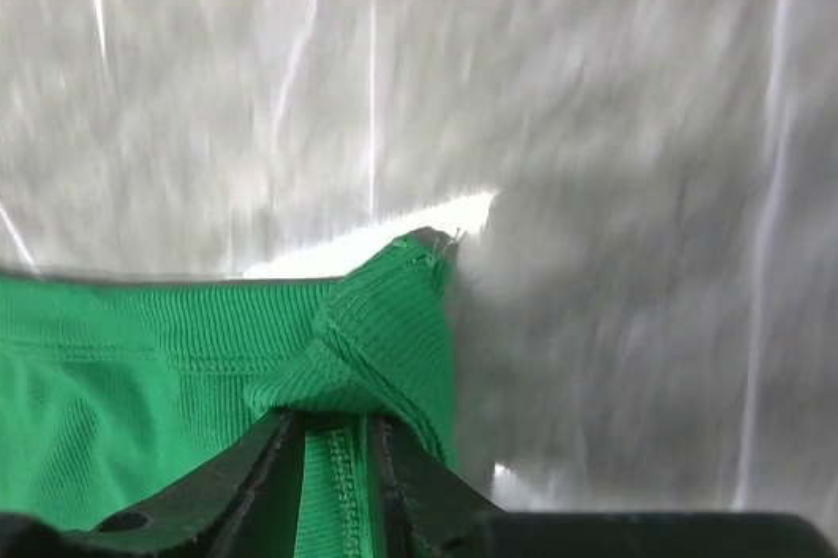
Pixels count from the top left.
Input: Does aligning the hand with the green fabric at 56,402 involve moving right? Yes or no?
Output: No.
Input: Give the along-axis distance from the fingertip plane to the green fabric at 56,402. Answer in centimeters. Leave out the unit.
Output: 2.5
